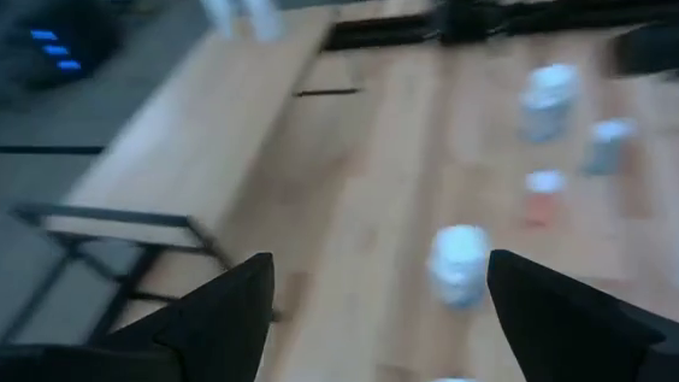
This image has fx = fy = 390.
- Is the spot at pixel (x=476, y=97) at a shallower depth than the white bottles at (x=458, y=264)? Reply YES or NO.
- NO
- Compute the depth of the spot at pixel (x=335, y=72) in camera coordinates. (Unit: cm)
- I'd say 71.2 centimeters.
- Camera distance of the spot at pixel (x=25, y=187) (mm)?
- Depth: 2430 millimeters.
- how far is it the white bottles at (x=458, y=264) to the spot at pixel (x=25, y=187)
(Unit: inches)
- About 115.8 inches apart.
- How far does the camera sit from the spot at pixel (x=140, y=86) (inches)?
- The camera is 114.5 inches from the spot at pixel (x=140, y=86).
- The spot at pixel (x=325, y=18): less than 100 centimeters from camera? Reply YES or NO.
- YES
